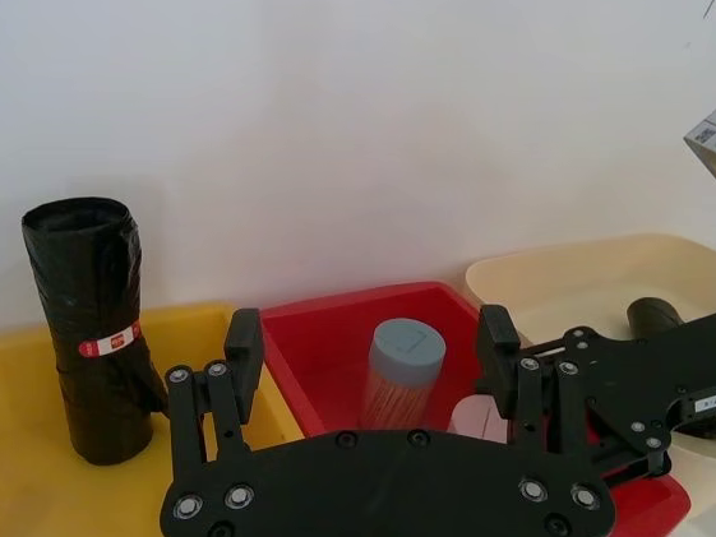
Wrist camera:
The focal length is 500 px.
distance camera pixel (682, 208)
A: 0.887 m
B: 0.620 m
B: 0.620 m

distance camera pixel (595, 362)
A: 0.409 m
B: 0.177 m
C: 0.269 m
C: 0.269 m

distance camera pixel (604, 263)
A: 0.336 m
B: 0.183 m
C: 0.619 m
C: 0.619 m

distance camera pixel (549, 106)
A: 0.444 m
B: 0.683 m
A: 0.444 m

